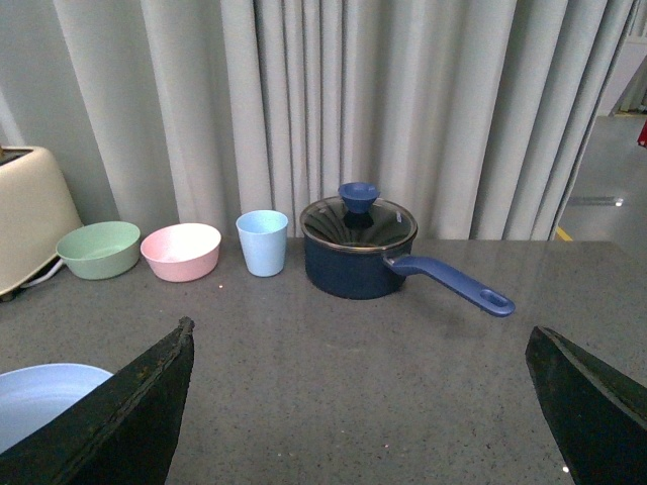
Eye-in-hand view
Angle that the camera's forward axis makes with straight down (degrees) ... 62
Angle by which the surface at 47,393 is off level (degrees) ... 33
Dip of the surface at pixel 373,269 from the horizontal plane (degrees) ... 82
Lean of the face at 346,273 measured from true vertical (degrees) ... 7
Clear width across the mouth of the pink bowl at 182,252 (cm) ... 11
